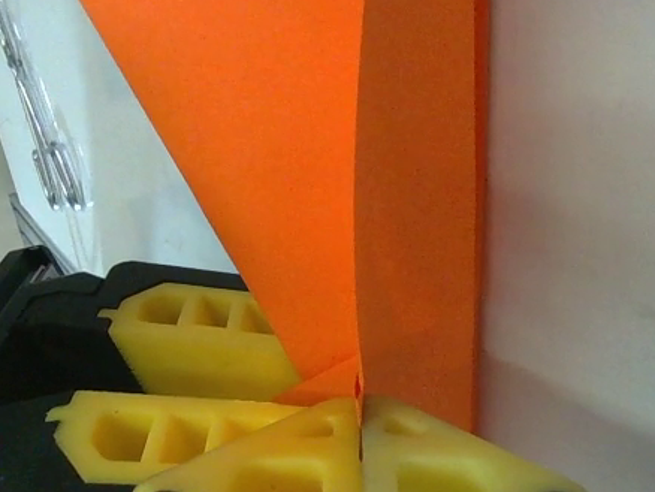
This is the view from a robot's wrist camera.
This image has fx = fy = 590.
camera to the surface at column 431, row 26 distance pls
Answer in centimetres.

9.5

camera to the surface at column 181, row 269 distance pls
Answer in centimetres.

15.5

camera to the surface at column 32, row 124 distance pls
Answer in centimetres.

40.9

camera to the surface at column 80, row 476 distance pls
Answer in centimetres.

10.4

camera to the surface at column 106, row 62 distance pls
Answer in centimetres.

26.3

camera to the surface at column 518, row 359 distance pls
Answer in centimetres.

12.3

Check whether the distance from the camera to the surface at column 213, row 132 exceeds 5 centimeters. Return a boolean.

True

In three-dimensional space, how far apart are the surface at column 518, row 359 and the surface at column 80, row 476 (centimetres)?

8.6

